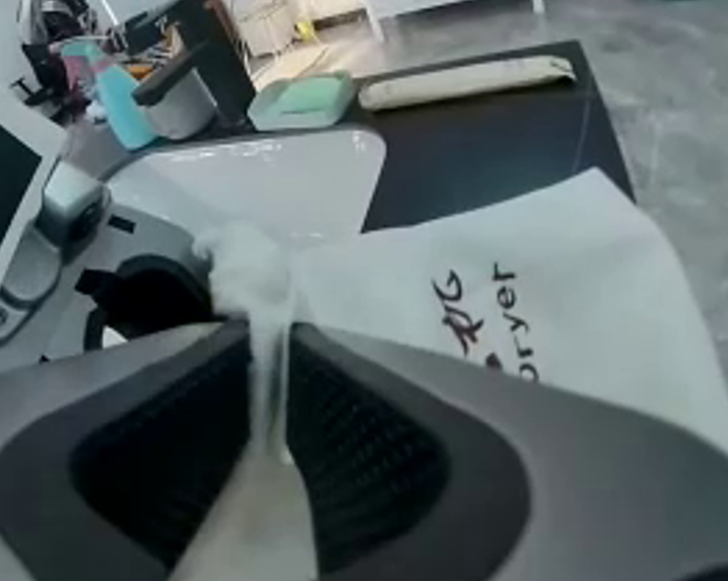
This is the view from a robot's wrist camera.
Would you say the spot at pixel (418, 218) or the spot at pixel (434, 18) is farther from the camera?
the spot at pixel (434, 18)
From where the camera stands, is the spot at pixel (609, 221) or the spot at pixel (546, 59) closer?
the spot at pixel (609, 221)
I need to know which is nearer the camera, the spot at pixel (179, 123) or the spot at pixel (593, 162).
the spot at pixel (593, 162)
